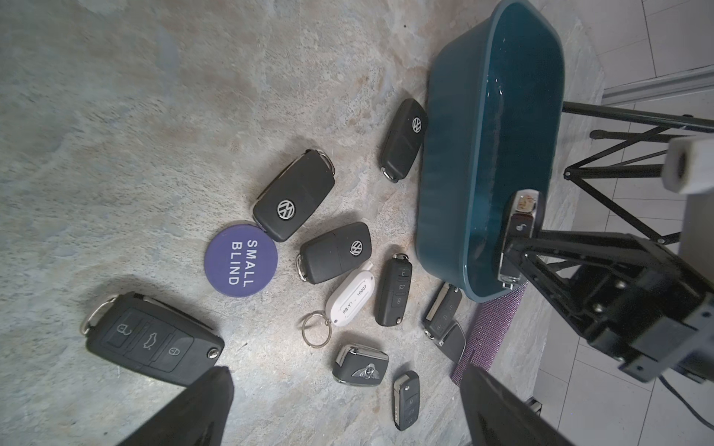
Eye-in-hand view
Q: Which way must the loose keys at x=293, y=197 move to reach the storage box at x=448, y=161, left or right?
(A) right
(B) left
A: A
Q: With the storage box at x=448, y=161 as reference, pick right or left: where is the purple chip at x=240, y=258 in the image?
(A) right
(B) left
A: B
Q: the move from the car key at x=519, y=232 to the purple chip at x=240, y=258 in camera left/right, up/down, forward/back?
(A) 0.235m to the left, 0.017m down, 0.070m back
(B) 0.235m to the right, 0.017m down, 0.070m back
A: A
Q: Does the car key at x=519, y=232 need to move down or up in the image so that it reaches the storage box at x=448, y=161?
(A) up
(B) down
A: A
